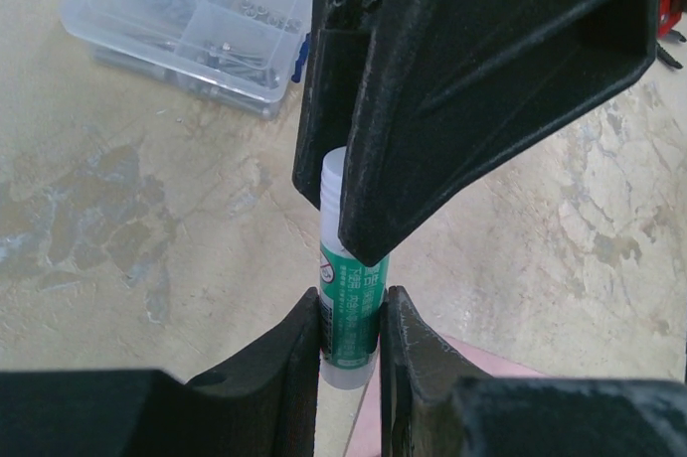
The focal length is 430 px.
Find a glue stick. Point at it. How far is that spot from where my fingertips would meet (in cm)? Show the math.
Where the fingertips would meet: at (359, 292), depth ≈ 14.8 cm
Glue stick: at (350, 280), depth ≈ 12.2 cm
Ahead = object depth - fingertip depth = 12.2 - 14.8 = -2.6 cm
Right of the fingertips ≈ -0.1 cm
Down from the fingertips ≈ -0.8 cm
Straight-line distance = sqrt(ahead^2 + right^2 + down^2) = sqrt((-2.6)^2 + (-0.1)^2 + (-0.8)^2) = 2.7 cm
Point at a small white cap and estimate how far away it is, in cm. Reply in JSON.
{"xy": [345, 380], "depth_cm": 13.7}
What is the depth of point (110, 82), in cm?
28.3
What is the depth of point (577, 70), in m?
0.09
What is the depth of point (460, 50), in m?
0.08
